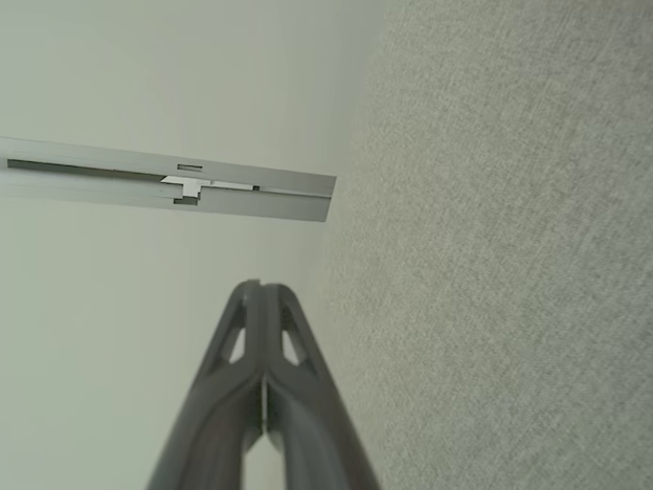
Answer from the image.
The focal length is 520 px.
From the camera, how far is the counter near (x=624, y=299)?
16.5 cm
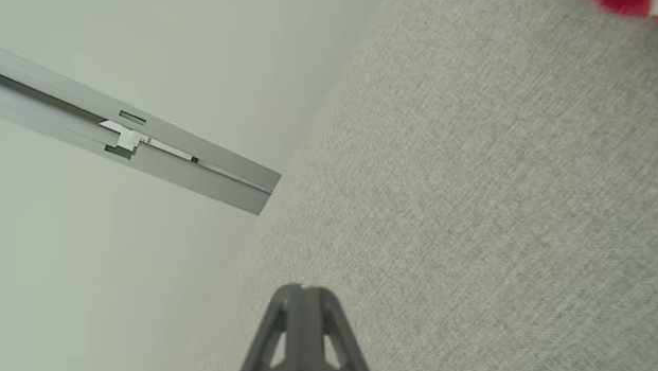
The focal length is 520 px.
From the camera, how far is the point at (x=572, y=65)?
20.0 cm
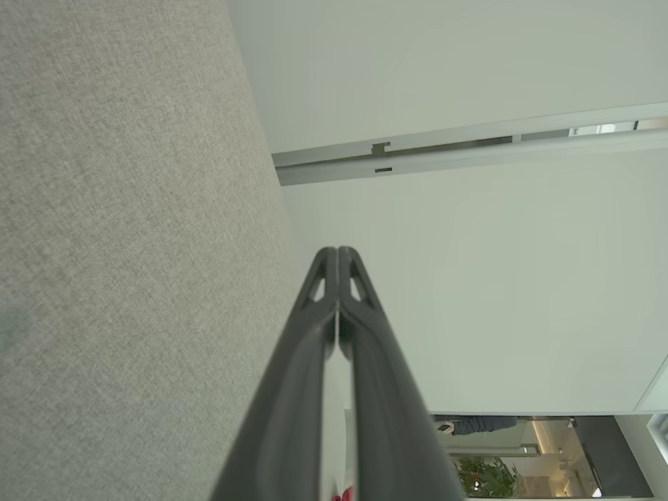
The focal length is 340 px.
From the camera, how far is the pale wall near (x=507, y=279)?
84.7 cm
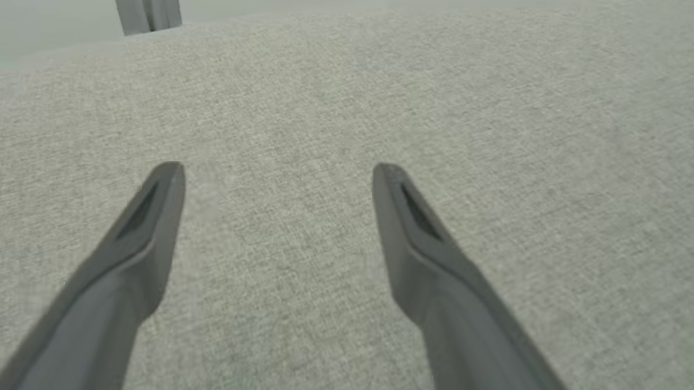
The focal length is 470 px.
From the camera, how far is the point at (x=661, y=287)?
16.7 cm
